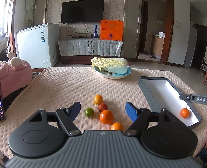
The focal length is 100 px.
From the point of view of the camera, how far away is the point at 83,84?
0.421 meters

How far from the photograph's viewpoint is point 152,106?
0.987 ft

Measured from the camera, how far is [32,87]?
1.200 ft

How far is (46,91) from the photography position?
1.155ft

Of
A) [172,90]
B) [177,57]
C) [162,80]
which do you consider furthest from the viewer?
[177,57]

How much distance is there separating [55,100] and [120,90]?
10.31 inches

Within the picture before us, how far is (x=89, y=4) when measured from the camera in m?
1.530

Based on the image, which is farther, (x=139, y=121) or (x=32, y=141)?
(x=139, y=121)

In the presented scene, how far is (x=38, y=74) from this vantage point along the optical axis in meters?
0.461

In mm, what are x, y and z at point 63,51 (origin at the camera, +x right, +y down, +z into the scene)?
(-778, -587, 1707)

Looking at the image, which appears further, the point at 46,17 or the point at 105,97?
the point at 46,17

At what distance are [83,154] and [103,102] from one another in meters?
0.294

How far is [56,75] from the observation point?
0.480 m

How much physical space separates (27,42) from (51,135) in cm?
203.4

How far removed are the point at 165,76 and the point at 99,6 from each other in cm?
189.3

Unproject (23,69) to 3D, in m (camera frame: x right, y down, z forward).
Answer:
(-0.359, -0.055, 0.327)

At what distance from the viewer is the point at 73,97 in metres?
0.342
